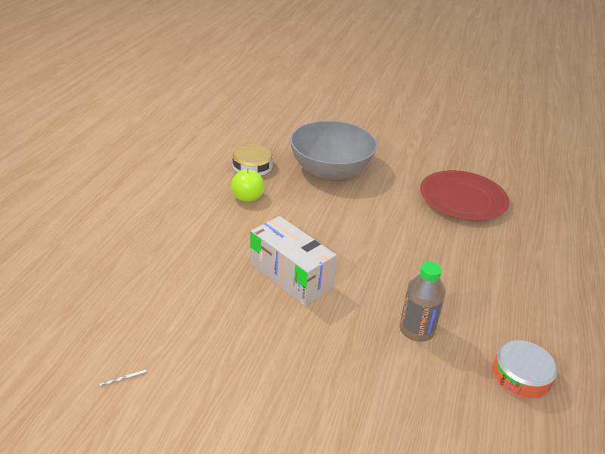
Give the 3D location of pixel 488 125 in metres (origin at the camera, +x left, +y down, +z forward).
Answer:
(-0.464, -0.253, 1.554)

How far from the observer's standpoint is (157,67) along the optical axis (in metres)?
1.717

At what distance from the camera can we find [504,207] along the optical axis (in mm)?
1242

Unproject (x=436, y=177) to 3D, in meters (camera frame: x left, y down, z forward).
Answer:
(-0.284, -0.105, 1.322)

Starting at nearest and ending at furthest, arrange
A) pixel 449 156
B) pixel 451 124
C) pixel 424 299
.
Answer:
pixel 424 299
pixel 449 156
pixel 451 124

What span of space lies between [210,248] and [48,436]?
42.2cm

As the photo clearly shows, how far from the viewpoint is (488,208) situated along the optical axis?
1.249 m

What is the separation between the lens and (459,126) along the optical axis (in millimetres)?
1538

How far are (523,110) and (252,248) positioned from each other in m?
0.939

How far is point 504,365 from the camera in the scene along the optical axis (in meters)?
0.888

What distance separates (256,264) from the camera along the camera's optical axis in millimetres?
1068

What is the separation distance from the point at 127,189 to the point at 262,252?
0.368 meters

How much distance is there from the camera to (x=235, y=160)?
50.96 inches

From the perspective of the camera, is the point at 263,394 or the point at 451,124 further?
the point at 451,124

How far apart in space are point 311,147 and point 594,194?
1.996 ft

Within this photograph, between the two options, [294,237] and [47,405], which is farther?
[294,237]

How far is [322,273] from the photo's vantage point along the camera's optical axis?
0.997 m

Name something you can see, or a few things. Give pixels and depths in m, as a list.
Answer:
- box [293, 259]: 0.985 m
- bottle [423, 303]: 0.915 m
- bowl [333, 149]: 1.384 m
- can [525, 369]: 0.883 m
